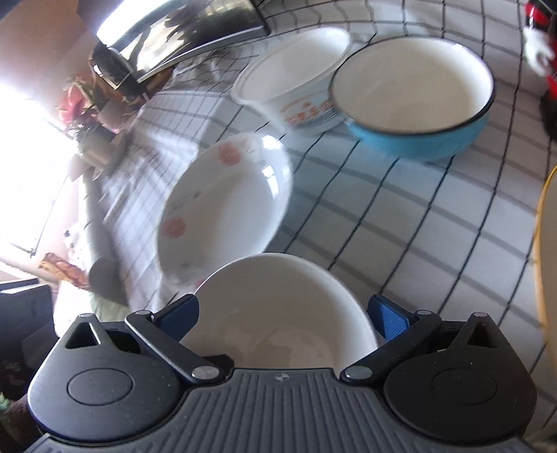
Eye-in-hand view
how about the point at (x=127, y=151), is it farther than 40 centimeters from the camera Yes
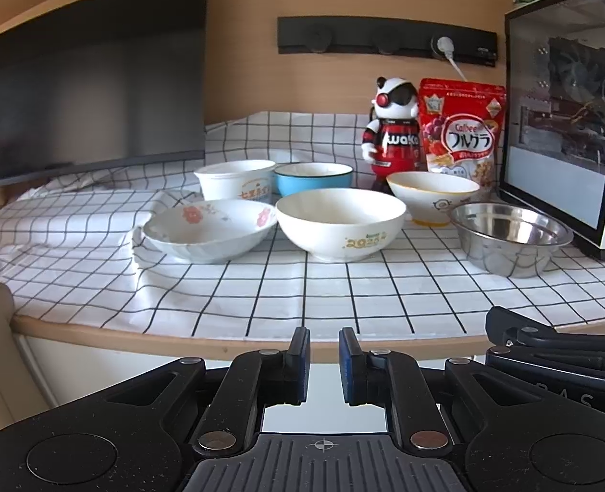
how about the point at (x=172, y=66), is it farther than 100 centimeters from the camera No
